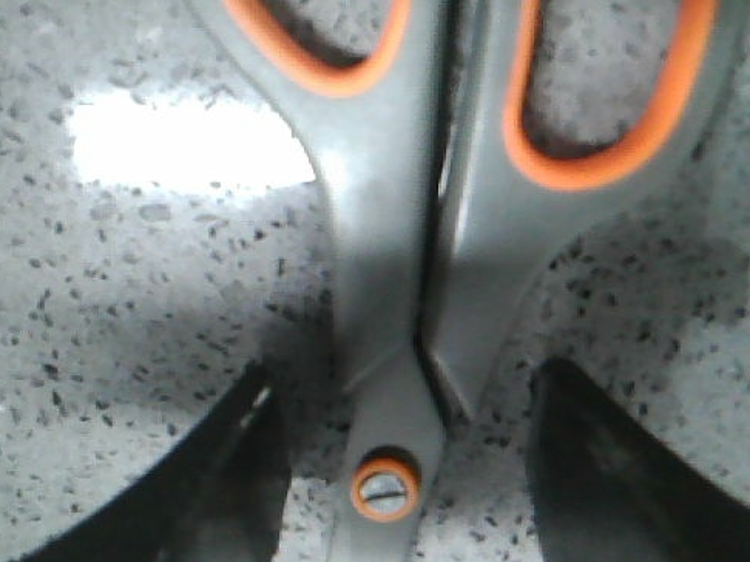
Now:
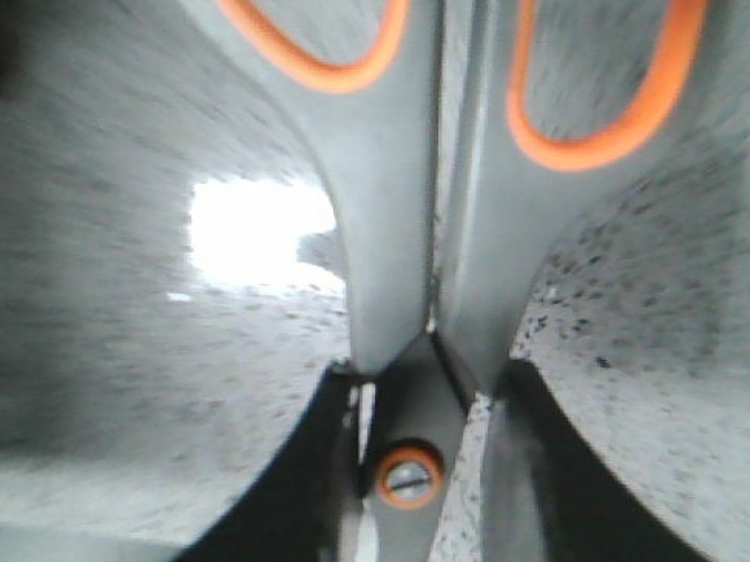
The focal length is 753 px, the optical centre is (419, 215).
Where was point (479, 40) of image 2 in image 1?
moved
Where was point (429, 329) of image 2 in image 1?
moved
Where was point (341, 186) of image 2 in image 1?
moved
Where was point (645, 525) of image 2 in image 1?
on the gripper
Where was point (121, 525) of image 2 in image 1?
out of view
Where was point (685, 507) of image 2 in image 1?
out of view
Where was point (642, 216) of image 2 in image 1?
[733, 334]
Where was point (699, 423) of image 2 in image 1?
out of view
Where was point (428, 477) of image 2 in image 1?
moved
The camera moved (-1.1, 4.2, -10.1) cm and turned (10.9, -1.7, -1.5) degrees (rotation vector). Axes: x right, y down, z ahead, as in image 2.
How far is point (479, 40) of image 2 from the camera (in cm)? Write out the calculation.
Match in image 1: it moved, so can't triangulate
Depth ≈ 9.7 cm
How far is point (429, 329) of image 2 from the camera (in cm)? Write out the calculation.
Match in image 1: it moved, so can't triangulate
Depth ≈ 11.1 cm
